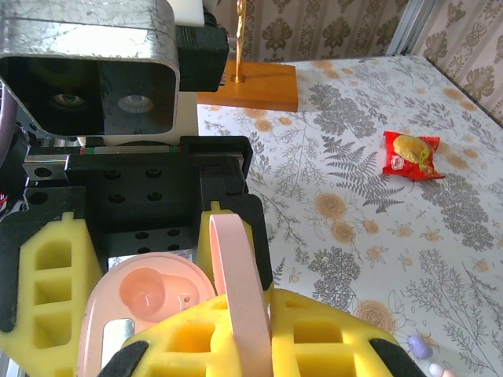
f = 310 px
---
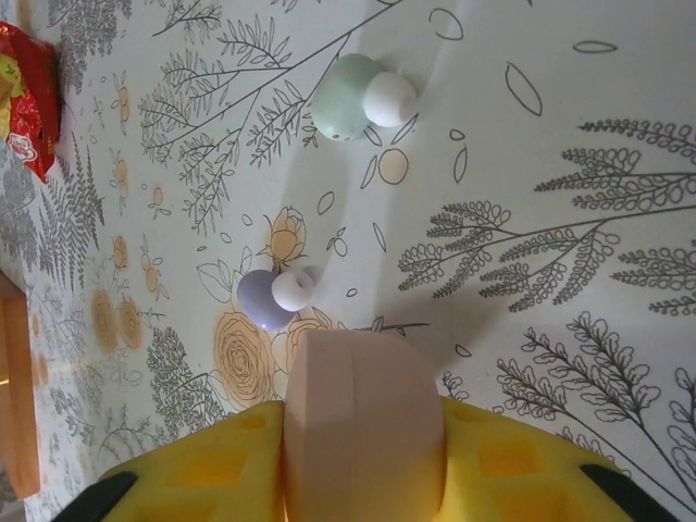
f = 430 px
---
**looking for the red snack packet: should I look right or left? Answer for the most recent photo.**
left

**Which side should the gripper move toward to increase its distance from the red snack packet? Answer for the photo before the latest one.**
left

